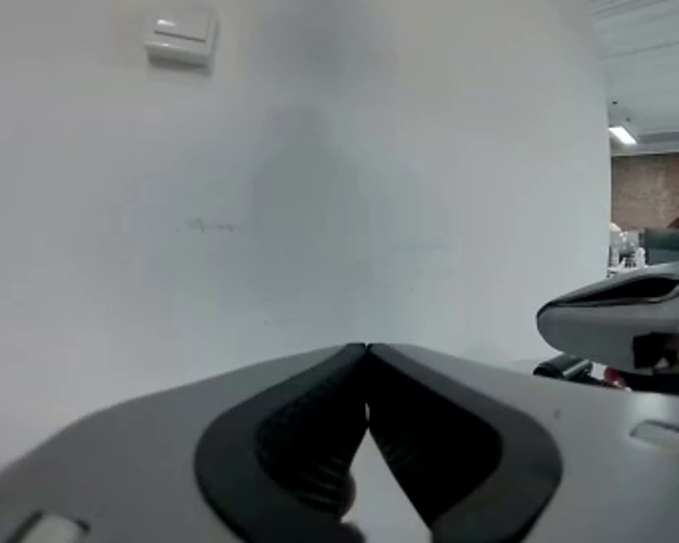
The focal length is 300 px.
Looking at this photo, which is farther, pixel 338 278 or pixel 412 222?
pixel 412 222

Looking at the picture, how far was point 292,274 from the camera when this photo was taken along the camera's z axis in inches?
18.78

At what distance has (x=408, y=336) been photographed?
0.62 m

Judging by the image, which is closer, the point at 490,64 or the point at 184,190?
the point at 184,190

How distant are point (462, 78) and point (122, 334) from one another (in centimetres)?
81.7

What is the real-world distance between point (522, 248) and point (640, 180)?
5.83 meters

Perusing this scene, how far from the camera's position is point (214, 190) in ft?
1.29

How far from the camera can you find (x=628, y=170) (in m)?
3.94

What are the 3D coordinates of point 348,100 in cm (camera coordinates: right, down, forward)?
(1.2, -28.8, 45.6)

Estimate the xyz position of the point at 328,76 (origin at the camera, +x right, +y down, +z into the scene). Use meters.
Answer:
(-0.023, -0.319, 0.429)

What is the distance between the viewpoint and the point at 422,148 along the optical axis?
0.55m

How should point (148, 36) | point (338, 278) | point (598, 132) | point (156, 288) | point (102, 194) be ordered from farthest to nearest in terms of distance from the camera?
point (598, 132)
point (338, 278)
point (156, 288)
point (102, 194)
point (148, 36)

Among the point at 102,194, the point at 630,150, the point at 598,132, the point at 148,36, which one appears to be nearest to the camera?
the point at 148,36

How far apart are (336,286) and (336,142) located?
0.24m

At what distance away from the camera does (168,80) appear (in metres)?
0.33

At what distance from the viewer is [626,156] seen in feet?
12.94

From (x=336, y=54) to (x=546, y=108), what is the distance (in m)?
0.82

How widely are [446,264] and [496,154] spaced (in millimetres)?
330

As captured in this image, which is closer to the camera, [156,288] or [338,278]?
[156,288]

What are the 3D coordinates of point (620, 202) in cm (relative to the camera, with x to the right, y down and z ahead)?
(510.7, -99.0, 411.4)

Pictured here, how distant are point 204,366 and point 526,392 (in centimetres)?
45.4

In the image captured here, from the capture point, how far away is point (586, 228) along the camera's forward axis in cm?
109.2

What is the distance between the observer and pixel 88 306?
1.140 ft
